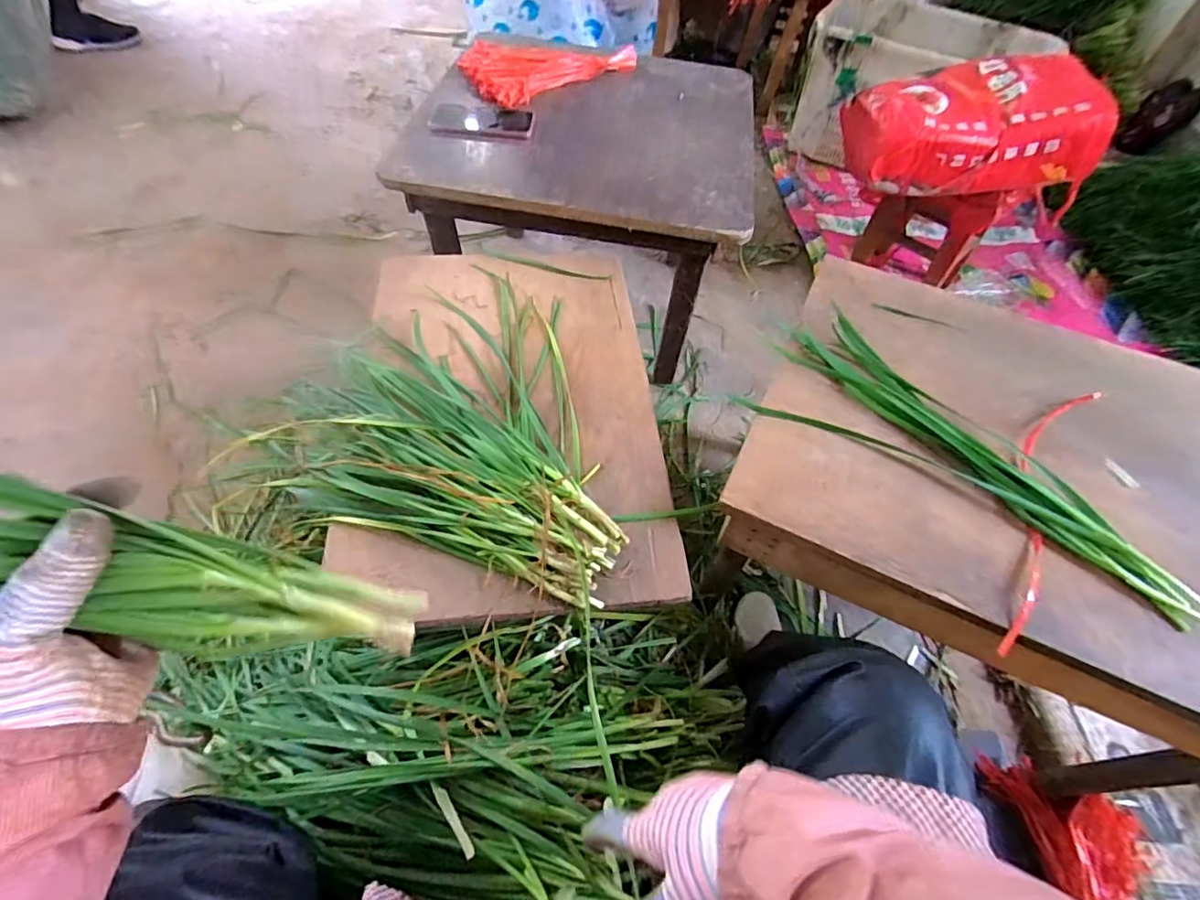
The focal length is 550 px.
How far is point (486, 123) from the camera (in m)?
0.917
